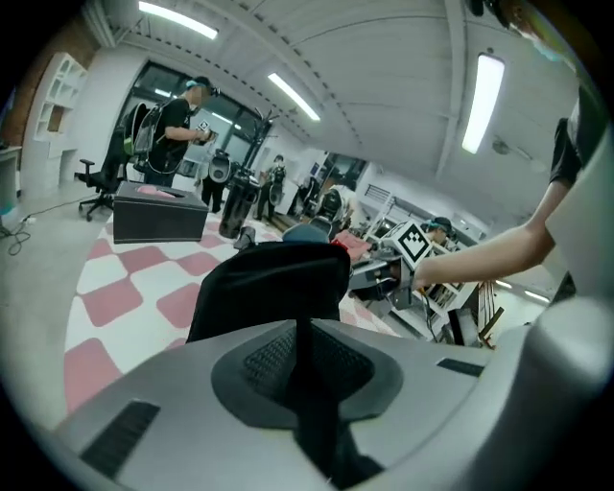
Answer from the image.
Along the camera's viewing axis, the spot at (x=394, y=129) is 1.845 meters out.
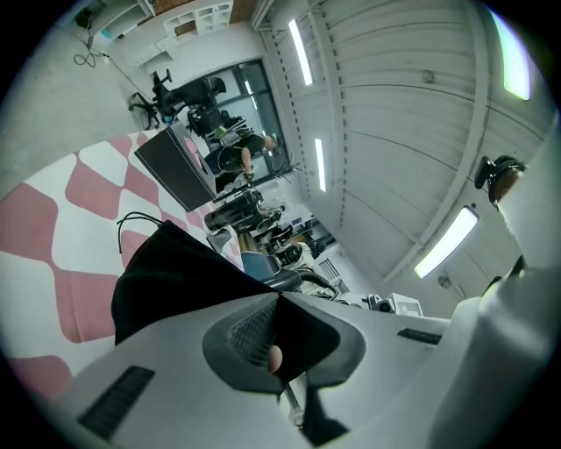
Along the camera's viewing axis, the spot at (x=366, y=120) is 1.444 meters out.
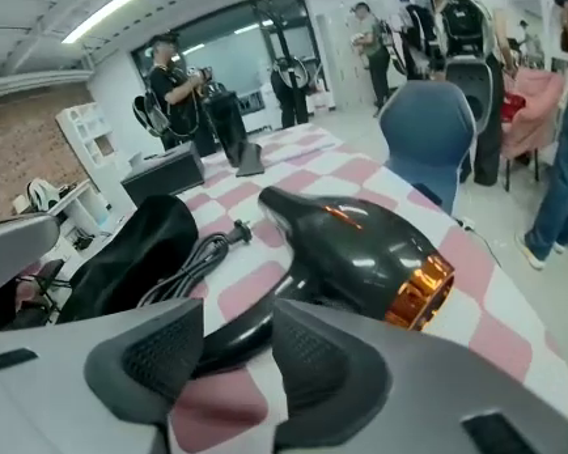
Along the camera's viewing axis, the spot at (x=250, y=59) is 2.902 meters out.
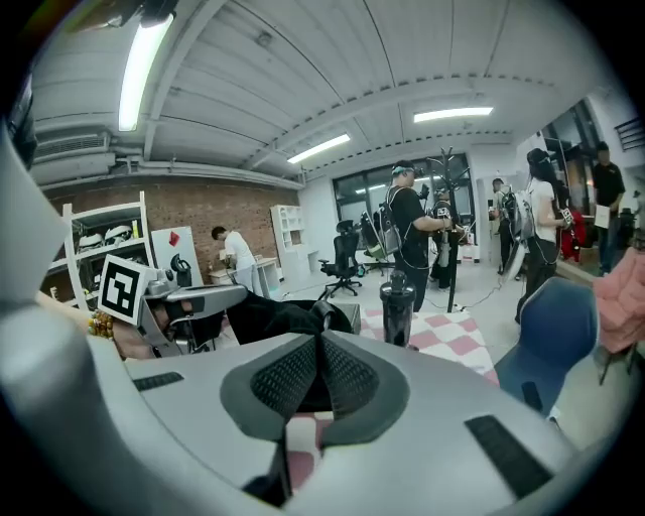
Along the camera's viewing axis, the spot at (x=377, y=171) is 3.554 meters out.
